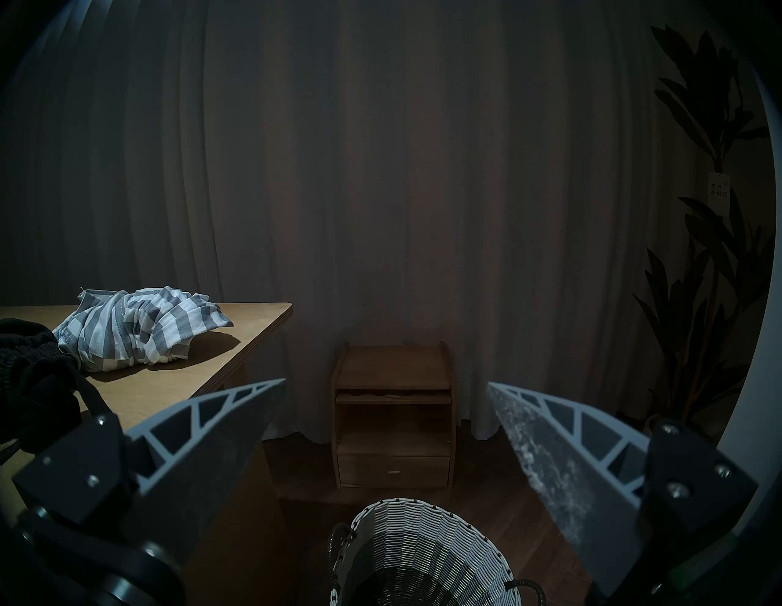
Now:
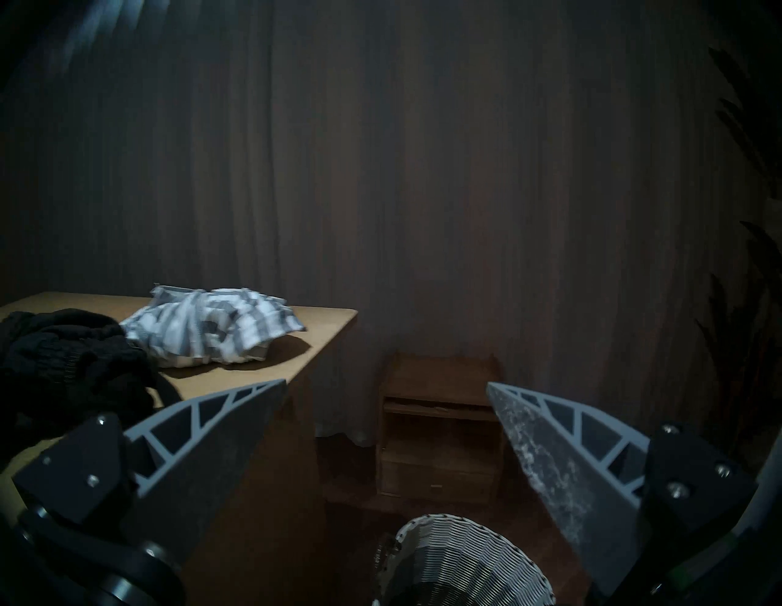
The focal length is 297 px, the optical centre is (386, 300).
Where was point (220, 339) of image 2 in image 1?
[143, 339]
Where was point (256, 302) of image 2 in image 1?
[177, 300]
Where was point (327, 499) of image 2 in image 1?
[287, 498]
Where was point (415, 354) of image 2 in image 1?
[365, 345]
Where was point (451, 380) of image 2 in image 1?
[401, 368]
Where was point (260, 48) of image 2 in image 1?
[194, 43]
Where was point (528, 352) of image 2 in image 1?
[472, 335]
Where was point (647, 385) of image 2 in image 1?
[588, 360]
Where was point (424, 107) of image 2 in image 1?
[359, 98]
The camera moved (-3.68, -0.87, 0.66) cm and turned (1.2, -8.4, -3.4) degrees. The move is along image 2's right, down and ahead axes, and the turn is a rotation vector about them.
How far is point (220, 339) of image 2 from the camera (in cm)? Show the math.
In image 1: (143, 339)
Lens distortion: too large to triangulate
Estimated depth ≈ 32.7 cm
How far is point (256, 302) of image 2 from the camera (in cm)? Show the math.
In image 1: (177, 300)
Lens distortion: too large to triangulate
Estimated depth ≈ 35.7 cm
